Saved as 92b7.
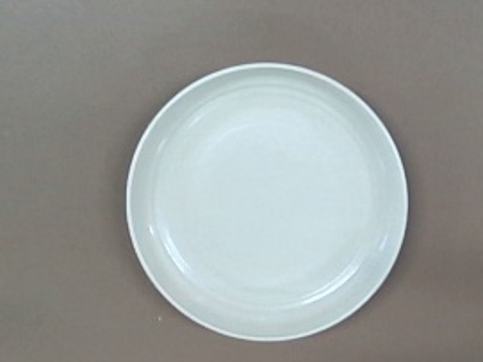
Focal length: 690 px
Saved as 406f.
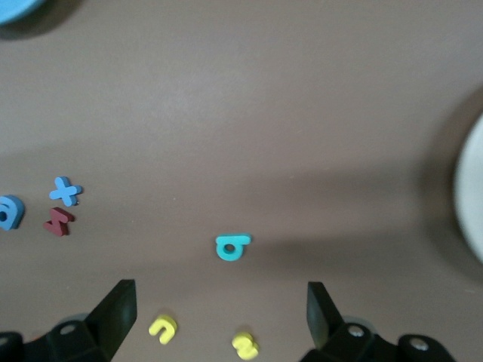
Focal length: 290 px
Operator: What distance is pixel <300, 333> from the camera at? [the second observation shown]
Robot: 29.2 cm
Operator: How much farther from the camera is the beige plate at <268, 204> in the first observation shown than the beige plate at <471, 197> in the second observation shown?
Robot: 26.8 cm
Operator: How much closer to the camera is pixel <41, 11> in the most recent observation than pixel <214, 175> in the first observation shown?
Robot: 24.2 cm
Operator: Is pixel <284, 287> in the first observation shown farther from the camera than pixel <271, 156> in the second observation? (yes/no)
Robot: yes
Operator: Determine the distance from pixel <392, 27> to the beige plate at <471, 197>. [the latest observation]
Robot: 15.6 cm
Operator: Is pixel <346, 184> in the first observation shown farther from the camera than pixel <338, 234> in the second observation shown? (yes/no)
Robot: yes
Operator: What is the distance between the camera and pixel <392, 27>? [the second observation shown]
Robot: 24.0 cm
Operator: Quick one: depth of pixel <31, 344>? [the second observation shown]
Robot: 10.5 cm
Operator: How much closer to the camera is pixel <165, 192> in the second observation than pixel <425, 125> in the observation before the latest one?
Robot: 21.6 cm
